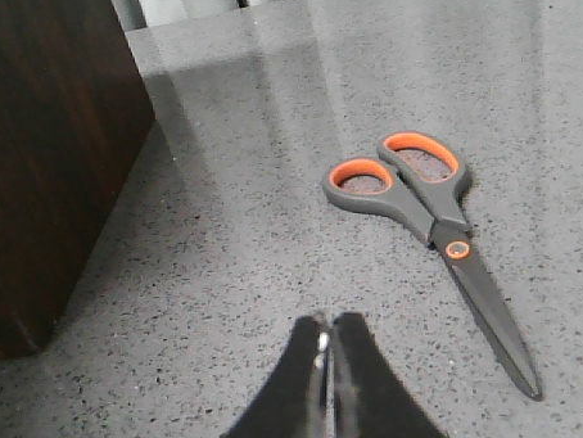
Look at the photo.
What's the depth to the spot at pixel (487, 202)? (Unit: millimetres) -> 330mm
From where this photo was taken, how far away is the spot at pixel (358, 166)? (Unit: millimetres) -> 373mm
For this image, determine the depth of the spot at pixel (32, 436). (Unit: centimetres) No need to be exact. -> 27cm
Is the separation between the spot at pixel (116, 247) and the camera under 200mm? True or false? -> false
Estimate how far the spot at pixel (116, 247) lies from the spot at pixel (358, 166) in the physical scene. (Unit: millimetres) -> 150mm
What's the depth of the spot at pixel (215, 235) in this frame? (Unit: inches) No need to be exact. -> 14in
